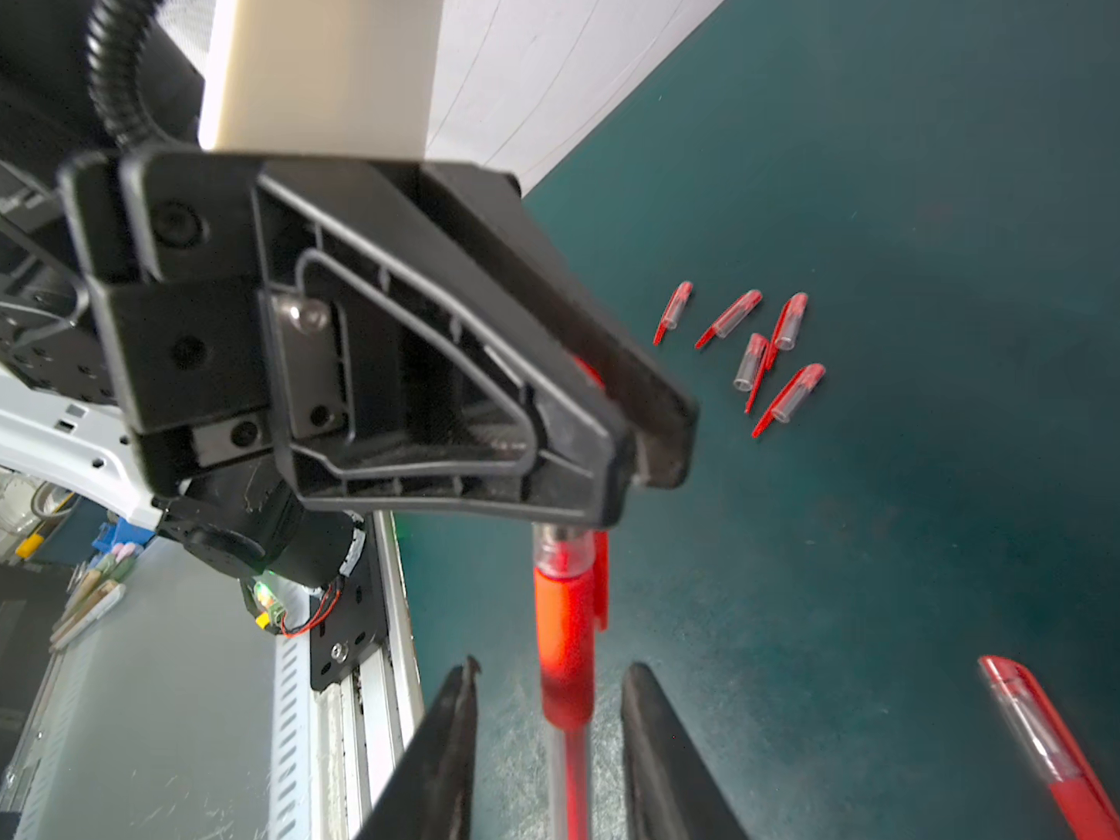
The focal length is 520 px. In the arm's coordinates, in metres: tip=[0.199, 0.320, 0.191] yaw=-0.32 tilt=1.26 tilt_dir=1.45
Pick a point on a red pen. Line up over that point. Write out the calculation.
Red pen: pixel (1037, 726)
Going straight down, the gripper lands at: (539, 699)
Gap right in the picture ≈ 0.096 m
Gap up in the picture ≈ 0.019 m (measured parallel to the ground, though from here the point appears below the landing spot)
Picture right, in the arm's axes = (cos(yaw), sin(yaw)) = (cos(-0.32), sin(-0.32)) = (0.949, -0.315)
Picture up, in the arm's axes = (-sin(yaw), cos(yaw)) = (0.315, 0.949)
Move = gap right × picture right + gap up × picture up = 0.096 × (0.949, -0.315) + 0.019 × (0.315, 0.949) = (0.097, -0.012) m
Goal = tip + move = (0.199, 0.320) + (0.097, -0.012) = (0.296, 0.308) m
Distance to move = √(0.097² + (-0.012)²) = 0.098 m
Lined up to begin with (within 0.02 m)? 0.098 ≥ 0.02, so no
